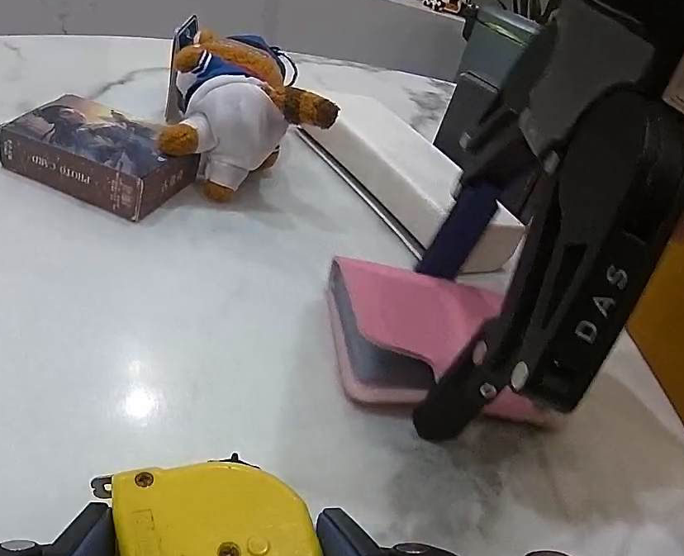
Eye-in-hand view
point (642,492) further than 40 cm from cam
nope
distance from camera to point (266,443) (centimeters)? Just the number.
18.0
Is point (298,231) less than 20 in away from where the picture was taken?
yep
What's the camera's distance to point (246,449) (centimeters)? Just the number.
17.6
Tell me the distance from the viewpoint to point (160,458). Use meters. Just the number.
0.164
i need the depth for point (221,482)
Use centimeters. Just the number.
13.1
